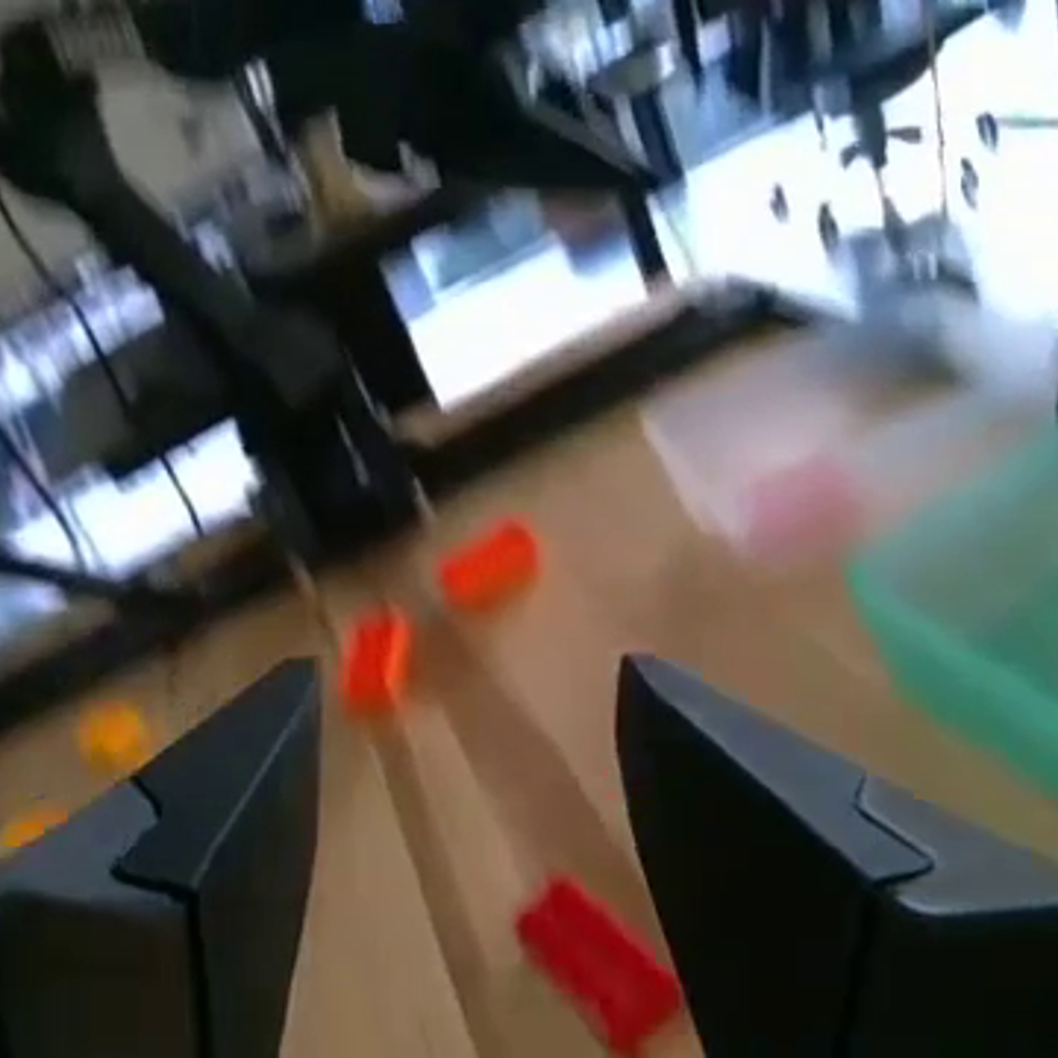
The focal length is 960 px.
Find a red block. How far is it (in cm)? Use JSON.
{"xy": [586, 950], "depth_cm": 35.6}
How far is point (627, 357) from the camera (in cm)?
76.9
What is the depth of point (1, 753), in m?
0.72
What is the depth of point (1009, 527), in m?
0.42
